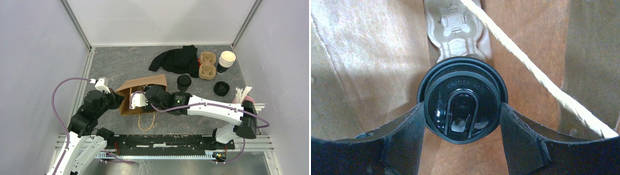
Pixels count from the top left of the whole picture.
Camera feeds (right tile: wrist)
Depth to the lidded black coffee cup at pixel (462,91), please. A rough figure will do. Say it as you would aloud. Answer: Twelve centimetres
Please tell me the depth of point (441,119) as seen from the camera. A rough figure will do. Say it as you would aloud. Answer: Thirteen centimetres
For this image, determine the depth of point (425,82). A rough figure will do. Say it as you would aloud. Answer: Thirteen centimetres
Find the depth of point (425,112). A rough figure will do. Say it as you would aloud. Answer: Thirteen centimetres
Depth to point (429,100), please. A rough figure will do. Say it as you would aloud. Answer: Twelve centimetres
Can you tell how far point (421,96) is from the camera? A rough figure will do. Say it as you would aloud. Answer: Thirteen centimetres
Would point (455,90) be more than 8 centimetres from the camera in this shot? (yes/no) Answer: Yes
